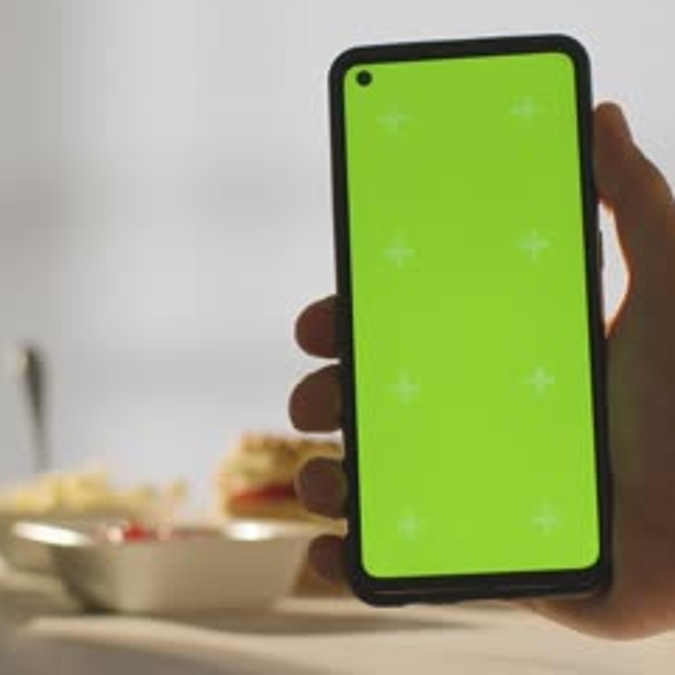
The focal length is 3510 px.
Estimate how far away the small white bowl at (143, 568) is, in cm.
122.5
